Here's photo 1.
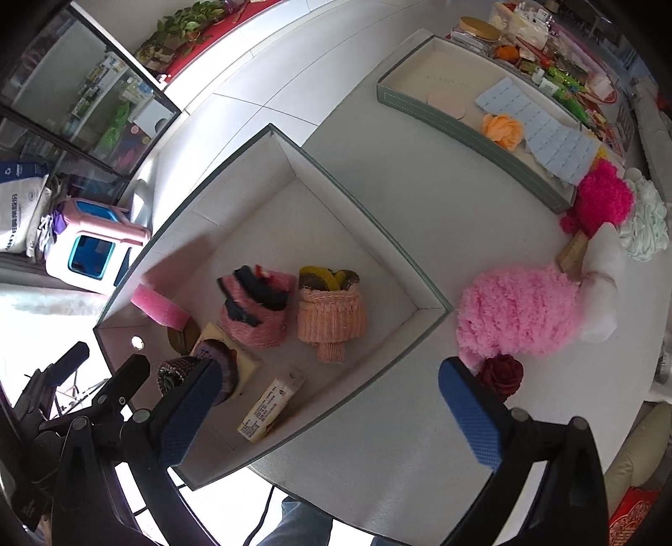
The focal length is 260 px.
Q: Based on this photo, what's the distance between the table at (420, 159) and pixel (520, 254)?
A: about 15.8 centimeters
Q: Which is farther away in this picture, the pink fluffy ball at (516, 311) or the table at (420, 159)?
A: the table
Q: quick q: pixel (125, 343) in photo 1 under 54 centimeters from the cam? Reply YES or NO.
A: YES
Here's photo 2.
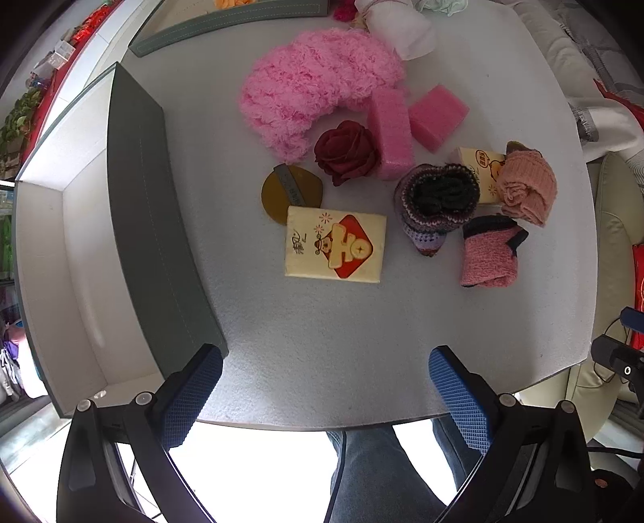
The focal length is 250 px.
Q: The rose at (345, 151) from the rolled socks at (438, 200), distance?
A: about 7.6 centimeters
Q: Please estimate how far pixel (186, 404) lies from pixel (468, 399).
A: about 9.9 centimeters
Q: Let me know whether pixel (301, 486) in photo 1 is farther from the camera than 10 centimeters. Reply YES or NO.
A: YES
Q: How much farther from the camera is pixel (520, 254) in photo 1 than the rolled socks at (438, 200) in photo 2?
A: 8.6 centimeters
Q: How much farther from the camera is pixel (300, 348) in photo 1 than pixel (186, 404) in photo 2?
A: 18.5 centimeters
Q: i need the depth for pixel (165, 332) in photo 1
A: about 27.7 centimeters
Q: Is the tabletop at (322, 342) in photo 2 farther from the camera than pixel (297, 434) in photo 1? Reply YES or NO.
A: YES
